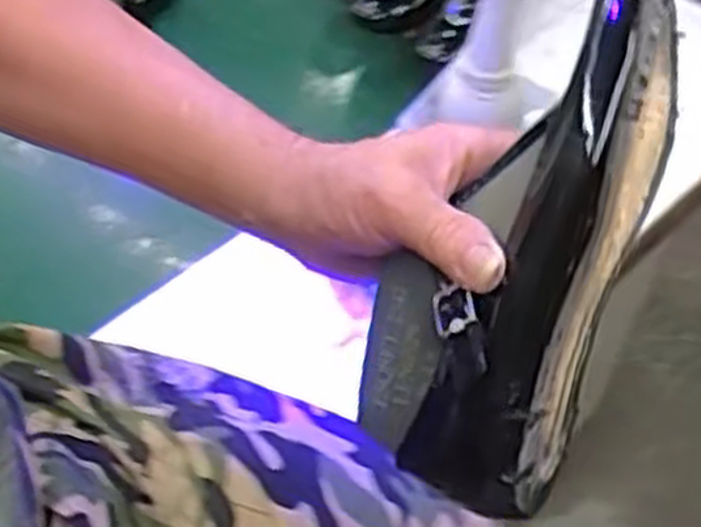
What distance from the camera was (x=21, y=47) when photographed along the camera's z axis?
475 millimetres

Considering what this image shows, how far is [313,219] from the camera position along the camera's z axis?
0.460 m

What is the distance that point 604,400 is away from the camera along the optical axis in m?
1.694

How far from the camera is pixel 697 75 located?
107.8 centimetres

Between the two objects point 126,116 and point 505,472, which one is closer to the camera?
point 505,472

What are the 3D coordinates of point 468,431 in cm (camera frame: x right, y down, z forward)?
(4.8, 6.9, 42.1)

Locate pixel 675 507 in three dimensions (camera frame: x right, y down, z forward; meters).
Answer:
(0.510, 0.383, 1.624)

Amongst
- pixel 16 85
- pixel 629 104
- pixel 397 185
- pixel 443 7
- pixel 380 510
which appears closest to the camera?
pixel 629 104

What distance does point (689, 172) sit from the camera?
1.009 meters

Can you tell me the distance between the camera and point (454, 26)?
1.011 m

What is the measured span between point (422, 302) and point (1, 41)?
0.236 m

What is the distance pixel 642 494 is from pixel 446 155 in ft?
4.294

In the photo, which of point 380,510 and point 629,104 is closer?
point 629,104

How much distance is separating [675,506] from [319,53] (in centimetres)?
93.1

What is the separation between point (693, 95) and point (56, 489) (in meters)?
0.811

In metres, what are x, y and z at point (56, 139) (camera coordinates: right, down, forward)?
(-0.149, -0.063, 0.505)

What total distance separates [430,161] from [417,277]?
0.172 feet

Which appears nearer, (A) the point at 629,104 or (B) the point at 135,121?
(A) the point at 629,104

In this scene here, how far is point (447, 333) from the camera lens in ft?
1.405

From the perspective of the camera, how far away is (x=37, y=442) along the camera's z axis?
526mm

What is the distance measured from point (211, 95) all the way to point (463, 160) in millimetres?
125

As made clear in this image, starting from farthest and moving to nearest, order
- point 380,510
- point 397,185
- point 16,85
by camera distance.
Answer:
1. point 380,510
2. point 16,85
3. point 397,185

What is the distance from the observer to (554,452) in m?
0.439
